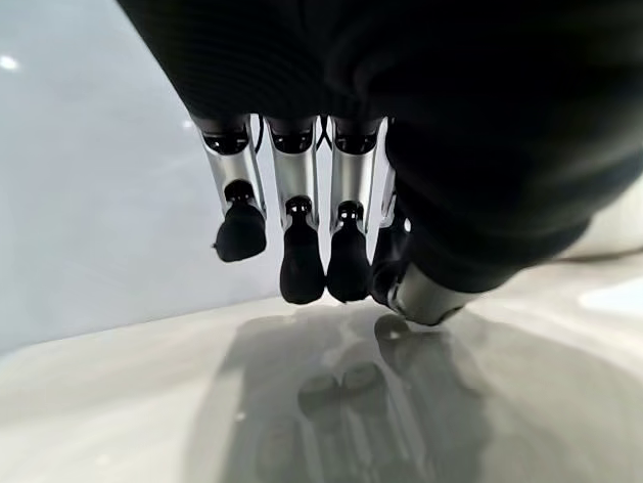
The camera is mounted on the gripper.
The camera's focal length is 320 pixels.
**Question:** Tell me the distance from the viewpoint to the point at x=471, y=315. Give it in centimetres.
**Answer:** Approx. 11.6 cm

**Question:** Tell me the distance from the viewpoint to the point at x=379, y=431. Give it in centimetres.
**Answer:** Approx. 8.2 cm

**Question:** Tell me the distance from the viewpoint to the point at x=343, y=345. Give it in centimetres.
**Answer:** Approx. 12.8 cm

